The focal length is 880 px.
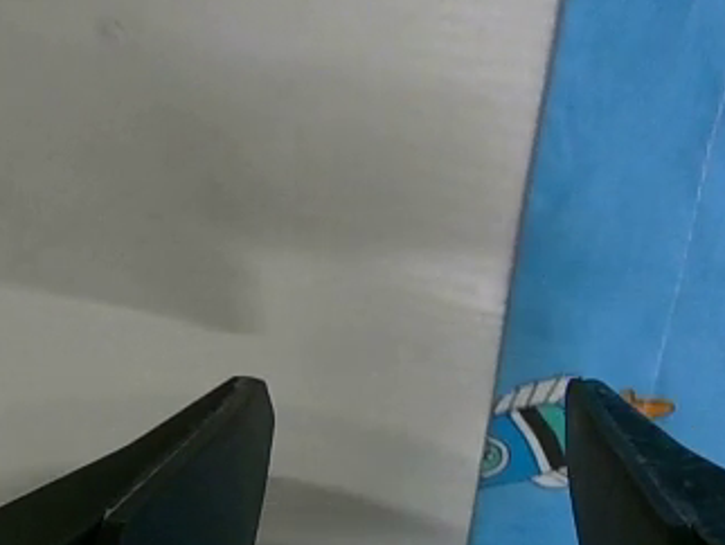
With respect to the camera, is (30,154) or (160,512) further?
(30,154)

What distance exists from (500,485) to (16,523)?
0.11 m

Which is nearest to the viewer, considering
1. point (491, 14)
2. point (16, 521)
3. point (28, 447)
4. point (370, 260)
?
point (16, 521)

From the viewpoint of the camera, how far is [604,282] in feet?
0.49

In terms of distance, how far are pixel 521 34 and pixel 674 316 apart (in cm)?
5.8

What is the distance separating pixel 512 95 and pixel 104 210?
0.07 meters

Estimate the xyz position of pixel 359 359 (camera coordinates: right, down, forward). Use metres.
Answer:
(0.000, 0.016, 0.161)

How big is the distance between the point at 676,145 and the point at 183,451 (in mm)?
88

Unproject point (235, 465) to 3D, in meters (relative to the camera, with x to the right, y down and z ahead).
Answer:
(-0.018, 0.028, 0.130)

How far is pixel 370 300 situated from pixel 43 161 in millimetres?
57

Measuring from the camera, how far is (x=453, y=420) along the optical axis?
0.549 ft

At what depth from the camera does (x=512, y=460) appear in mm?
172

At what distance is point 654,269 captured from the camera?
0.486ft

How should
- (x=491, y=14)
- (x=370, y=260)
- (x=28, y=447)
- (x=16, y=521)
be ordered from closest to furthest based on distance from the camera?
(x=16, y=521) → (x=491, y=14) → (x=370, y=260) → (x=28, y=447)

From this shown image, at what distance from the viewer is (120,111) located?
0.14 m

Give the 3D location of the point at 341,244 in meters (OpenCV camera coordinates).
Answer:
(-0.003, -0.005, 0.150)

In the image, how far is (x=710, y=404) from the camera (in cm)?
16.2

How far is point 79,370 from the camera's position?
166 mm

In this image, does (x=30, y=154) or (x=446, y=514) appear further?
(x=446, y=514)

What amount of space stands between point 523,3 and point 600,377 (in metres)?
0.07

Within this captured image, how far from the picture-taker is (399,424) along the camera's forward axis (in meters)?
0.17

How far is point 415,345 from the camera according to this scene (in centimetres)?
15.9

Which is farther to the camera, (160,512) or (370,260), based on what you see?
(370,260)
